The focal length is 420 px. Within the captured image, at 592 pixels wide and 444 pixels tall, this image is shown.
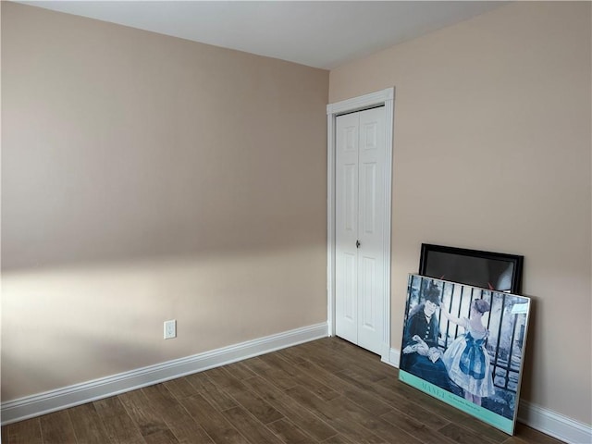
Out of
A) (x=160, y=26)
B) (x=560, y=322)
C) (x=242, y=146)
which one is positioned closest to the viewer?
(x=560, y=322)

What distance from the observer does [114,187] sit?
278cm

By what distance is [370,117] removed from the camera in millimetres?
3420

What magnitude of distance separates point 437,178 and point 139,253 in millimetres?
2122

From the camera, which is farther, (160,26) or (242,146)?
(242,146)

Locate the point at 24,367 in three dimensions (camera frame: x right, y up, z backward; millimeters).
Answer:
(-1649, -885, -2572)

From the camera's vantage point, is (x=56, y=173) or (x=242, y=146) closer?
(x=56, y=173)

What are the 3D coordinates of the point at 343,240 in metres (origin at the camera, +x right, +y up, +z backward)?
(0.42, -0.16, -3.76)

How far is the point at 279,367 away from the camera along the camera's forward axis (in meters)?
3.28

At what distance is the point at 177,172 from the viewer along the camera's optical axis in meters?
3.03

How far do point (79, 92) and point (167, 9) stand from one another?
75cm

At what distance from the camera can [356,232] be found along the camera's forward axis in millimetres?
3617

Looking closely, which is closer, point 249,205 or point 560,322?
point 560,322

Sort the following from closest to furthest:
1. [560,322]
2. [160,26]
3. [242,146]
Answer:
1. [560,322]
2. [160,26]
3. [242,146]

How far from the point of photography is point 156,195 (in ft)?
9.67

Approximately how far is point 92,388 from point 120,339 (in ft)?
1.11

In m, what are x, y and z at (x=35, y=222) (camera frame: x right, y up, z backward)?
(-1.57, 0.00, -2.54)

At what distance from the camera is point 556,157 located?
2.29m

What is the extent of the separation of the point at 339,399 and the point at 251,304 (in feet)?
3.46

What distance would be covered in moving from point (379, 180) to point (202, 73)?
1.57 m

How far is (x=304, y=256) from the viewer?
3748 millimetres

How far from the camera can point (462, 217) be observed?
2.77 m

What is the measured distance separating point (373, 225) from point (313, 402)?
1.43 m
